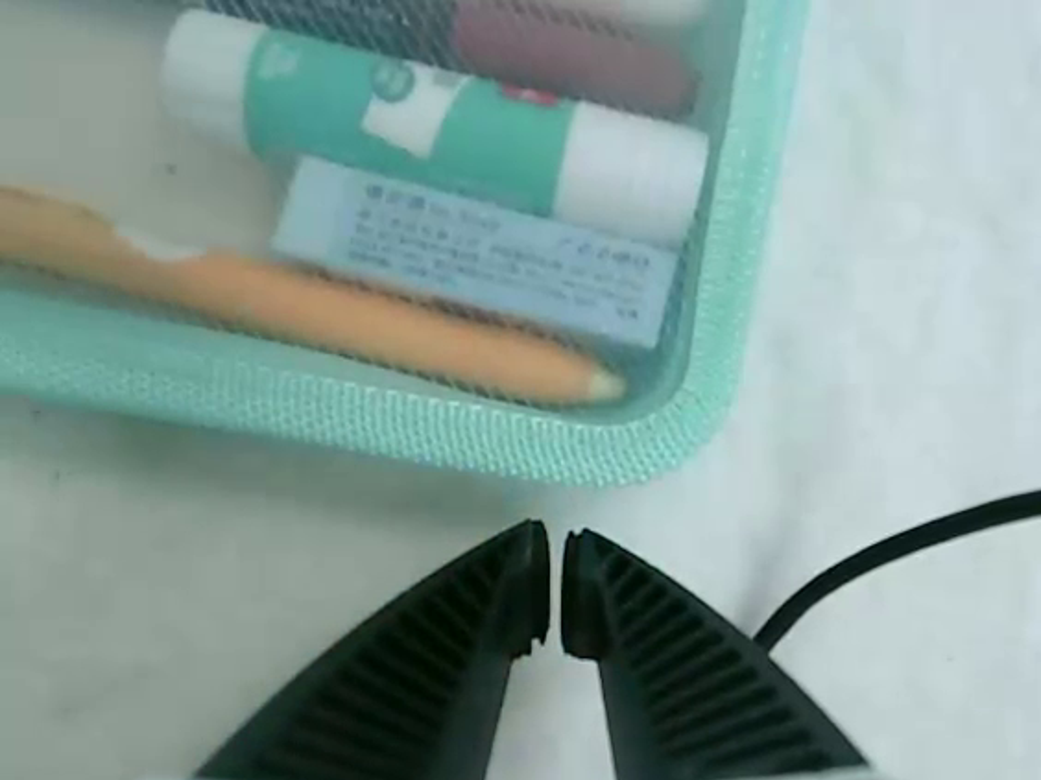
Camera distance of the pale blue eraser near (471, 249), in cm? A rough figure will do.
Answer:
Estimated at 16 centimetres.
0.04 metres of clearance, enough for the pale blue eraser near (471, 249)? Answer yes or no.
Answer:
Yes.
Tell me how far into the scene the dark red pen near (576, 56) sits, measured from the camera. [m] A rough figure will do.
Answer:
Looks like 0.17 metres.
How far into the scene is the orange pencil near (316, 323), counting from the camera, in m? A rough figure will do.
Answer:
It's about 0.15 metres away.
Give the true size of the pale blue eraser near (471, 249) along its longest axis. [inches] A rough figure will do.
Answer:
Maybe 3 inches.
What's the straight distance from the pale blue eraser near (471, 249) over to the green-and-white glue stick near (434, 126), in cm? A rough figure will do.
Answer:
The distance is about 2 centimetres.
